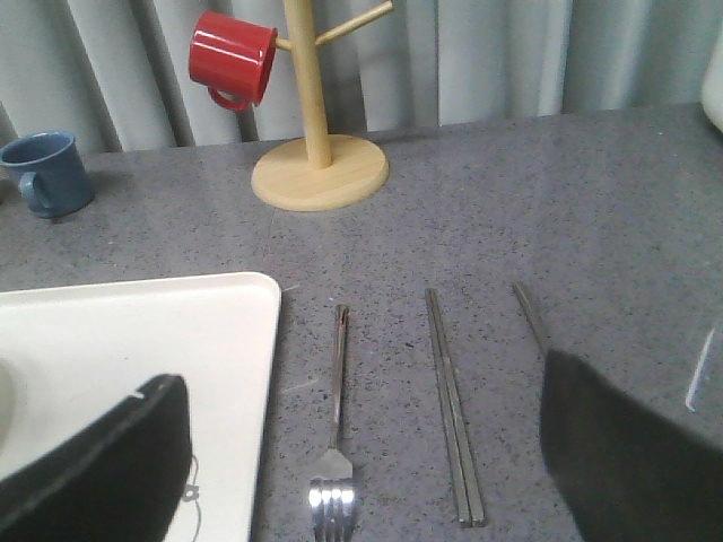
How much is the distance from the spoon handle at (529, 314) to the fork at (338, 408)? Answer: 6.3in
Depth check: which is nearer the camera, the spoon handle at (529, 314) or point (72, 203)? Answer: the spoon handle at (529, 314)
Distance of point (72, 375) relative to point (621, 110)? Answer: 25.0in
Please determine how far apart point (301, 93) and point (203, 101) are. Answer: 7.1in
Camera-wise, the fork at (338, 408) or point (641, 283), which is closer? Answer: the fork at (338, 408)
